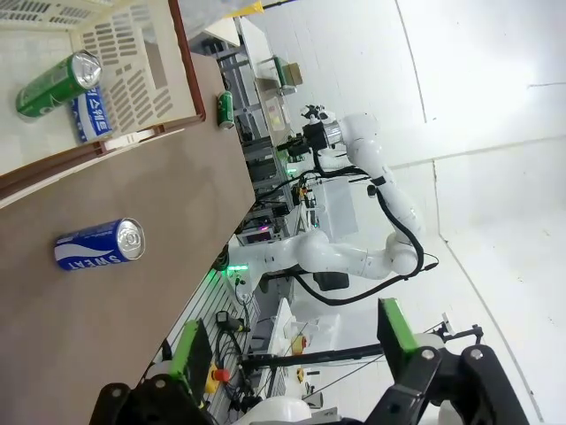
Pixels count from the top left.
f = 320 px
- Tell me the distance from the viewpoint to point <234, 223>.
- The z-distance from the camera to point <234, 223> is 103.6 centimetres.
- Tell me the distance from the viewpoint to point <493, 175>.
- The z-distance from the camera to point <493, 175> is 398.6 centimetres.
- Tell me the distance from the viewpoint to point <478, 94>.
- The z-distance from the camera to point <478, 94> is 360.4 centimetres.
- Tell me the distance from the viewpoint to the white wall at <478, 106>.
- The z-distance from the camera to the white wall at <478, 106> is 367.9 centimetres.
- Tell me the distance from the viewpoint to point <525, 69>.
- The z-distance from the camera to point <525, 69> is 321.6 centimetres.
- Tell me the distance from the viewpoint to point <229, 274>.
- The z-distance from the camera to point <229, 274> is 118.6 centimetres.
